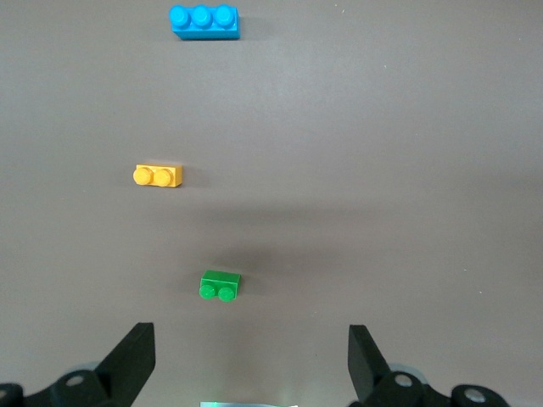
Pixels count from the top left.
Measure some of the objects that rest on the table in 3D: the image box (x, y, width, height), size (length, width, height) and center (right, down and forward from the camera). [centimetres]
1. yellow toy brick: [133, 164, 49, 23]; [6.5, 3.3, 4.3]; [-17.9, -4.7, 52.8] cm
2. green toy brick: [199, 270, 42, 32]; [6.3, 3.1, 5.1]; [-8.7, 13.8, 56.1] cm

